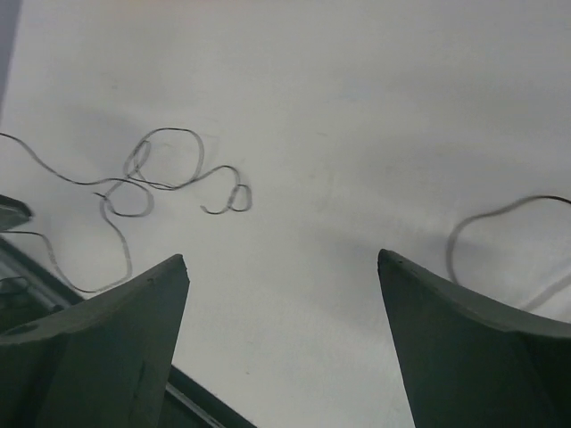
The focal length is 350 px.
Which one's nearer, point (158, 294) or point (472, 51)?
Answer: point (158, 294)
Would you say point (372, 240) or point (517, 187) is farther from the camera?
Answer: point (372, 240)
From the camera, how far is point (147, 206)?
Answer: 39.4 centimeters
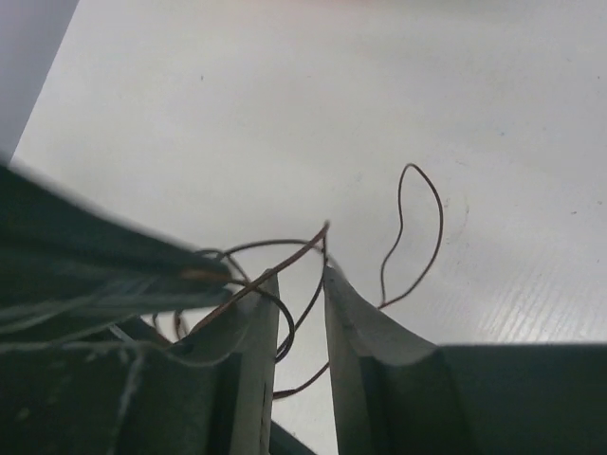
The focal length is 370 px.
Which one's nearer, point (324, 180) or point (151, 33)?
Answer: point (324, 180)
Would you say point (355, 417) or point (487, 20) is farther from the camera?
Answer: point (487, 20)
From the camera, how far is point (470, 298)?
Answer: 27.6 centimeters
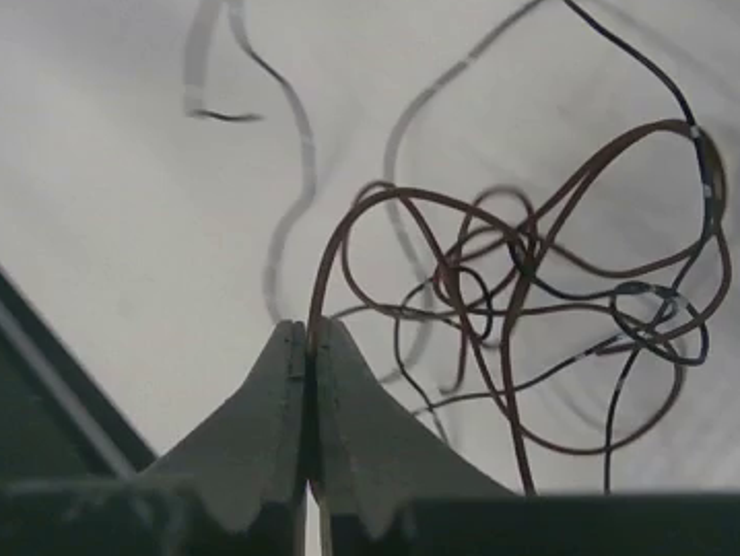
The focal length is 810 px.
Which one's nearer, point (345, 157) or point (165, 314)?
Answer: point (345, 157)
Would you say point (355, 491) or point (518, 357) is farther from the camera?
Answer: point (518, 357)
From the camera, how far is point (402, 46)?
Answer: 25.2 centimeters
